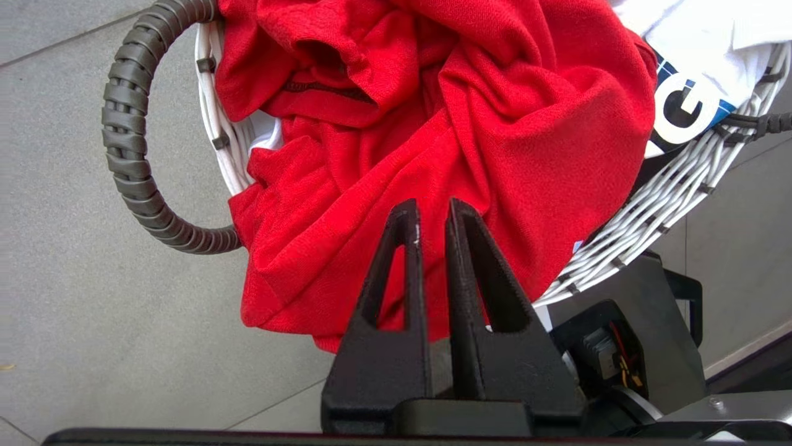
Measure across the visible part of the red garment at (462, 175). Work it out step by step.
Real size ≈ 18.3 cm
Edges: (252, 175), (635, 175)
Apparent size = 635 - 252 = 383 px
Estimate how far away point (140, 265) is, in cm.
58.3
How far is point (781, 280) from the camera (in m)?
0.98
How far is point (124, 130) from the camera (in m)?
0.15
